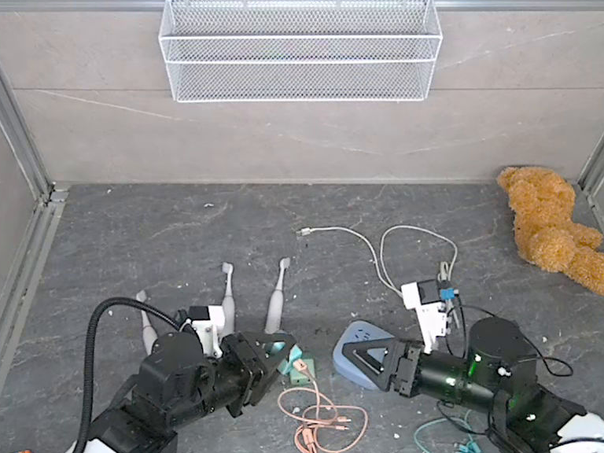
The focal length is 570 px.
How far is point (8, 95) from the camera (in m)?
1.07
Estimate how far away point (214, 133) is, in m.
1.17
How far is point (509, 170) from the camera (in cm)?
118.0
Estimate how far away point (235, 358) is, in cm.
70.1
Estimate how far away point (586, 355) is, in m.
0.99
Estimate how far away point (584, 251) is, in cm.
102.2
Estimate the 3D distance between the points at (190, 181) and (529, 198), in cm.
68.7
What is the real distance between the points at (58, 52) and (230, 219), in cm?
44.1
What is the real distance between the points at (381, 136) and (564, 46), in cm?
36.6
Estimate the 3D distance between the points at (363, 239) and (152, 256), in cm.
41.5
